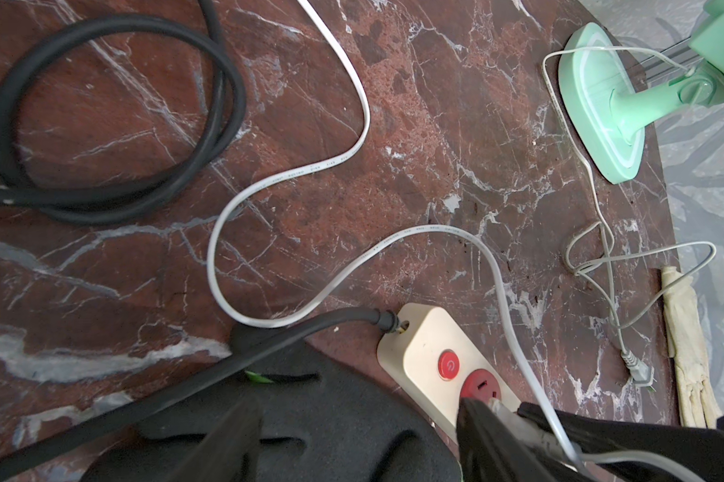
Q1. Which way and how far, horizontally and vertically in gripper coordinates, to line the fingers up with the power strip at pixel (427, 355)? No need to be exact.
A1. 4 centimetres right and 5 centimetres down

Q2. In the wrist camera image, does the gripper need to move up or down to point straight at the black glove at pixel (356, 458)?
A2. down

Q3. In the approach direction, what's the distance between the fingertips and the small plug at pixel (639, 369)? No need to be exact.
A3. 20 centimetres

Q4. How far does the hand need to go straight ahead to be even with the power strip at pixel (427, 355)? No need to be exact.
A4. 8 centimetres

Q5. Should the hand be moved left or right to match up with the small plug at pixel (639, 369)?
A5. right

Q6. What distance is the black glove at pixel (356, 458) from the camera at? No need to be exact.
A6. 17 centimetres

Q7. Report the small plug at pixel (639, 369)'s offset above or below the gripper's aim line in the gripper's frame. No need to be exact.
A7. 20 centimetres down

